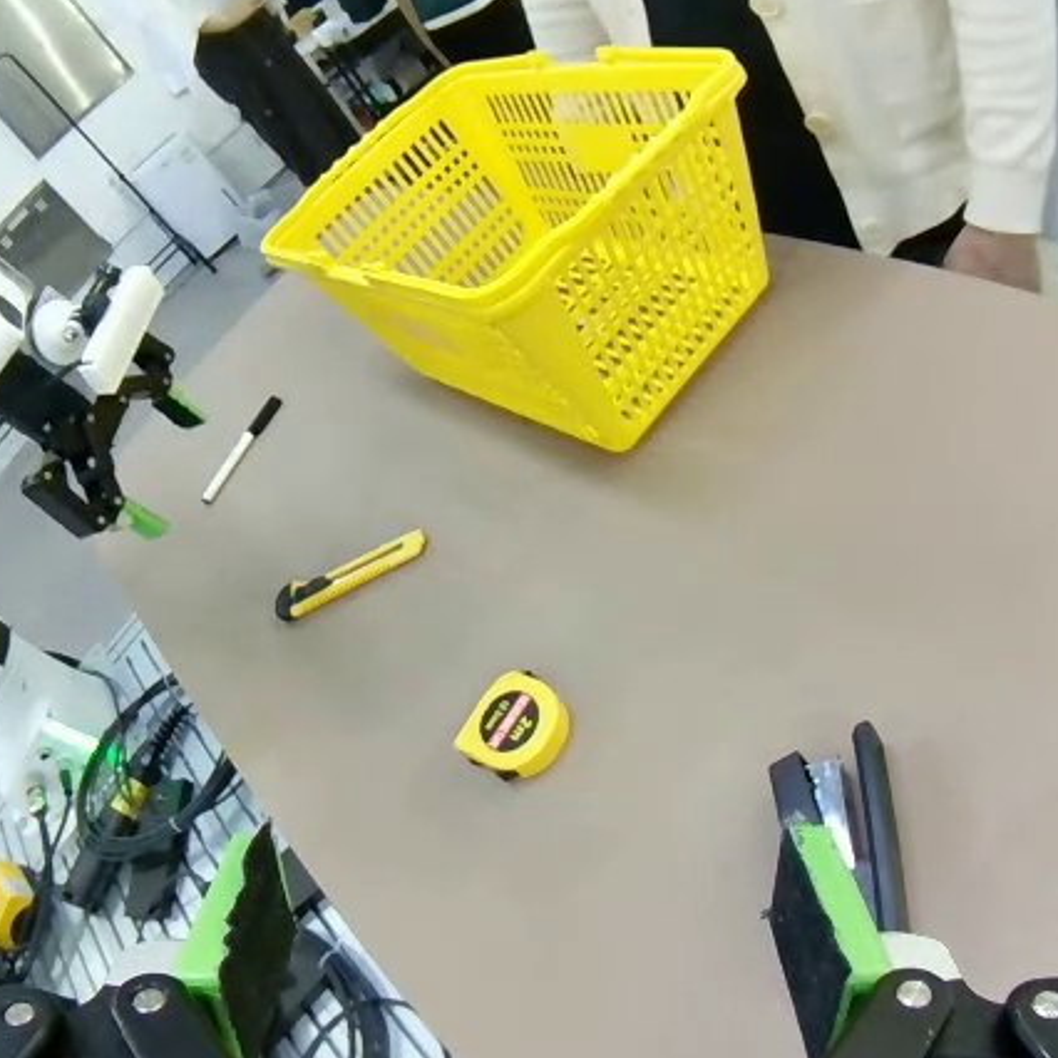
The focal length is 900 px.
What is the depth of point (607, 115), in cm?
63.6
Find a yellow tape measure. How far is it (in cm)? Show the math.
Location: (515, 731)
Edge pixels: (492, 768), (547, 685)
Size in the image = sqrt((547 - 492)^2 + (768 - 685)^2) = 100 px
Physical size ≈ 5.8 cm
Distance = focal length * physical size / size in the image = 900 * 5.8 / 100 = 52.2 cm
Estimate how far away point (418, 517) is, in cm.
70.4
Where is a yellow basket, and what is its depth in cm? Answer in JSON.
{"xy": [527, 306], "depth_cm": 48.5}
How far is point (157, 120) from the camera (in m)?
3.740
